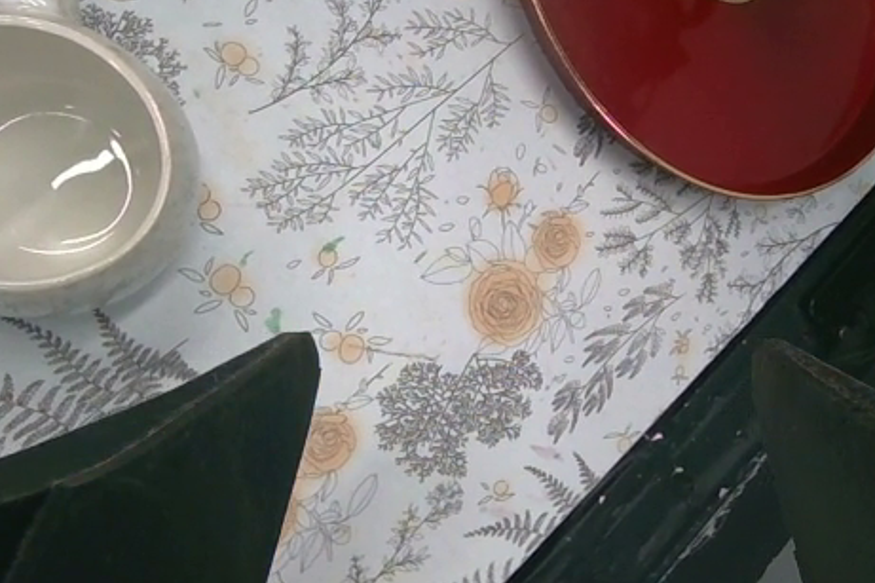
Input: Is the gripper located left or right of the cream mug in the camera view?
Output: Right.
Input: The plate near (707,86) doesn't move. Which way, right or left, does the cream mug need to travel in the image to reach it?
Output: Right.
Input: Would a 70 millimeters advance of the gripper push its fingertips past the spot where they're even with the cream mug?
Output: Nope.
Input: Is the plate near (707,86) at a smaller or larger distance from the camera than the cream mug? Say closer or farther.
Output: Farther.
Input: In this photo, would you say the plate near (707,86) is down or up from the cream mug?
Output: Up.
